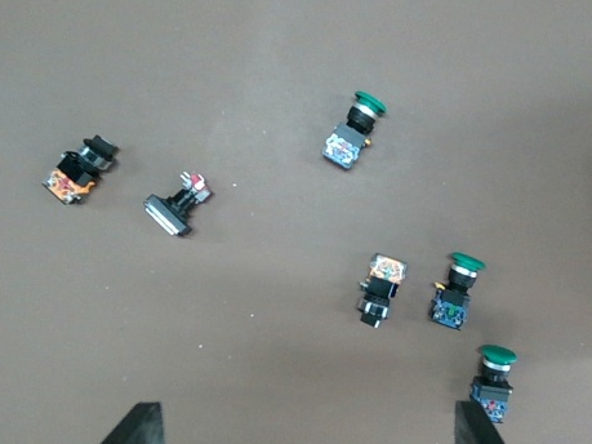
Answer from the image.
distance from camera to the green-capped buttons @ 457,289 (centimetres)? 52.1
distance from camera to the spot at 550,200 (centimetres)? 52.5
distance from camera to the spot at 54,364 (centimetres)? 57.1
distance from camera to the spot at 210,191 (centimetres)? 55.2
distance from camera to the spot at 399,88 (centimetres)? 53.5
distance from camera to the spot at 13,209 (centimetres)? 57.0
